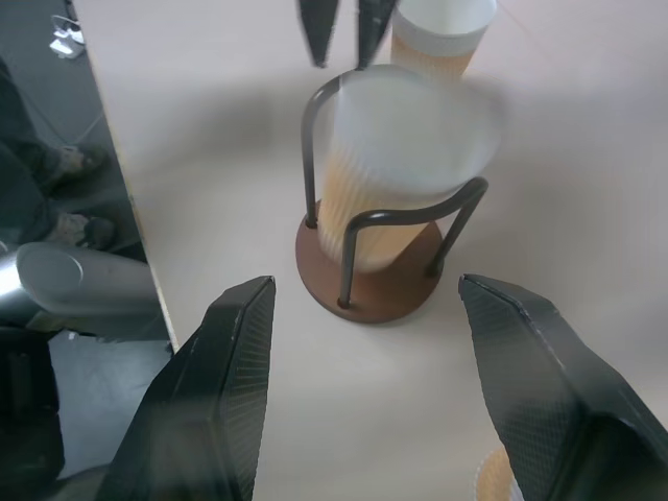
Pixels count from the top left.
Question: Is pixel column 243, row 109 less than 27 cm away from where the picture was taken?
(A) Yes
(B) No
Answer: B

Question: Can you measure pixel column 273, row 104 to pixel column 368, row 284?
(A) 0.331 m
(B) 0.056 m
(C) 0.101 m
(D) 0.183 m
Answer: D

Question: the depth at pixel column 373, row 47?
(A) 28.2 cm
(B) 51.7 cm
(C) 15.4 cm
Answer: C

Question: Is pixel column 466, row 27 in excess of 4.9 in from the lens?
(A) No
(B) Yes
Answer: B

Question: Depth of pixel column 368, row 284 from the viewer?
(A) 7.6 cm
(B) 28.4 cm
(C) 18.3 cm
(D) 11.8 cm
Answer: B

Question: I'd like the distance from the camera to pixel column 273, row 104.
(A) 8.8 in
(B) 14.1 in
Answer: B

